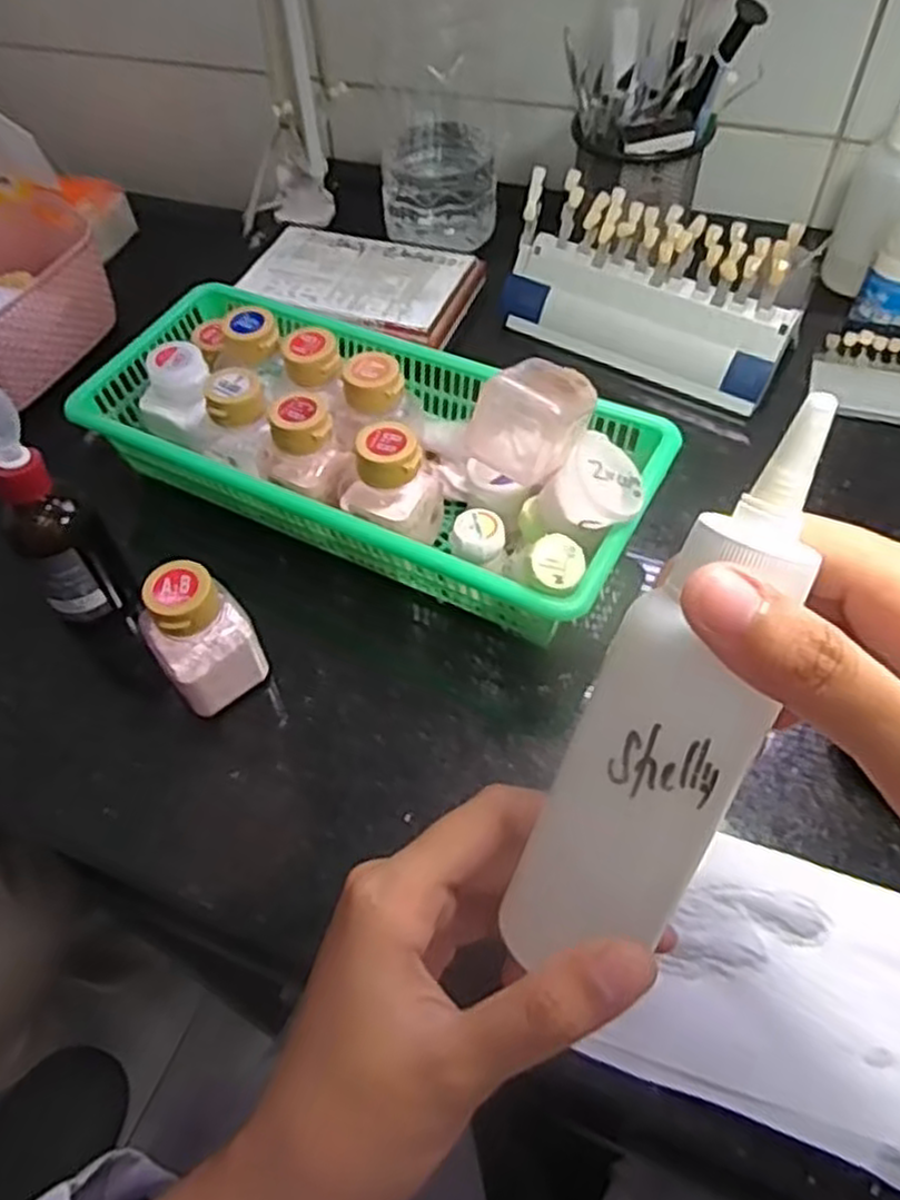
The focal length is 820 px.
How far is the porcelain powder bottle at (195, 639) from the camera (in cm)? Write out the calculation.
Endpoints: (154, 569), (243, 697)
Physical span ≈ 7.1 cm
Span in pixels = √((243 - 154)² + (697 - 569)²) = 156 px
Distance = focal length × physical span / span in pixels = 820 × 7.1 / 156 = 37.3 cm
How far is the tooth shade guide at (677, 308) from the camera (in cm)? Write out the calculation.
Endpoints: (515, 258), (799, 328)
Physical span ≈ 17.9 cm
Span in pixels = √((799 - 515)² + (328 - 258)²) = 292 px
Distance = focal length × physical span / span in pixels = 820 × 17.9 / 292 = 50.3 cm
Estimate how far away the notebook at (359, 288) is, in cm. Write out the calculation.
Endpoints: (261, 254), (467, 312)
Physical span ≈ 14.6 cm
Span in pixels = √((467 - 261)² + (312 - 254)²) = 214 px
Distance = focal length × physical span / span in pixels = 820 × 14.6 / 214 = 55.9 cm
